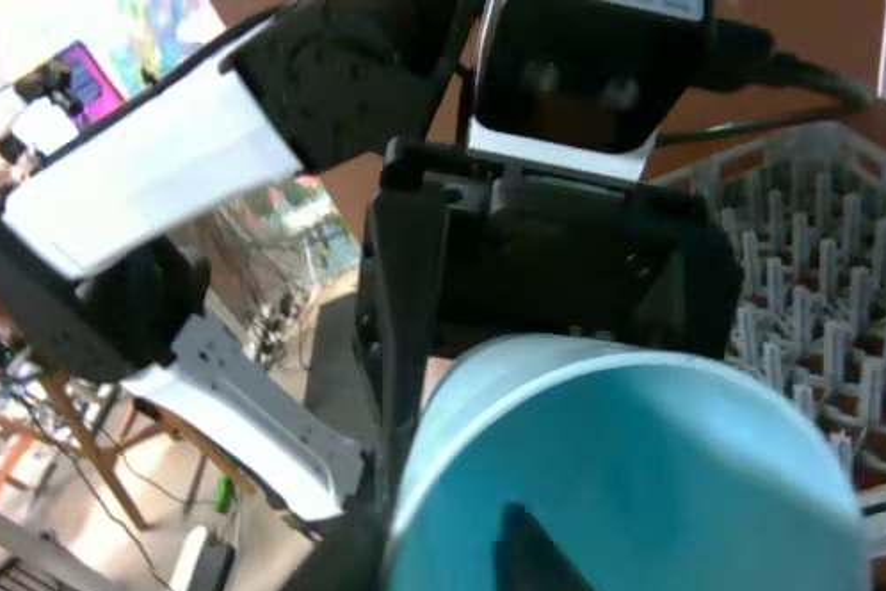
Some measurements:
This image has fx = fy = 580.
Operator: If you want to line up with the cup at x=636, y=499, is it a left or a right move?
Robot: right
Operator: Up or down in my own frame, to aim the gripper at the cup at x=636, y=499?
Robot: down
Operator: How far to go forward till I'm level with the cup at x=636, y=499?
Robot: about 3.3 centimetres
